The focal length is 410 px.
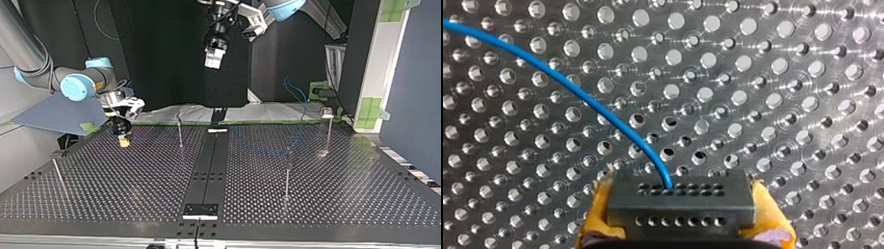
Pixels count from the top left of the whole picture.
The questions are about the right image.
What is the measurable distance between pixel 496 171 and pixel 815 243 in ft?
0.699

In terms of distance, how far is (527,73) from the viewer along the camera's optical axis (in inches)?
9.89

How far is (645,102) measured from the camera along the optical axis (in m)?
0.246

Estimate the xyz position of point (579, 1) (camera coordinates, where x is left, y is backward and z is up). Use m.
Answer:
(0.047, -0.235, 0.069)

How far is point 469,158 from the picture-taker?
273 millimetres

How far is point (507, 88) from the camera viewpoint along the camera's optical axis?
10.05 inches

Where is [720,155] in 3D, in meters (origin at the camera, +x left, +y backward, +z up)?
(-0.035, -0.249, -0.019)

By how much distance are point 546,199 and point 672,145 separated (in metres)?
0.096

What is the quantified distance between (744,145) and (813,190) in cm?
5.1

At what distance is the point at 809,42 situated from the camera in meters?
0.225

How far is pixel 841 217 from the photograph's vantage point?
0.821 feet

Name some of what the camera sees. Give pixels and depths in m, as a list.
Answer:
- dark grey connector block (681, 202): 0.122 m

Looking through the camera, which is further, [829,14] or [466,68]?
[466,68]

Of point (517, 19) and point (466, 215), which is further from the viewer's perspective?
point (466, 215)

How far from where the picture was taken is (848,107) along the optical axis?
9.11 inches

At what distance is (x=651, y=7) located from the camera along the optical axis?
9.08 inches

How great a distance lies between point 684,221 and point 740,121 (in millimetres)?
130

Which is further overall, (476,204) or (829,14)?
(476,204)
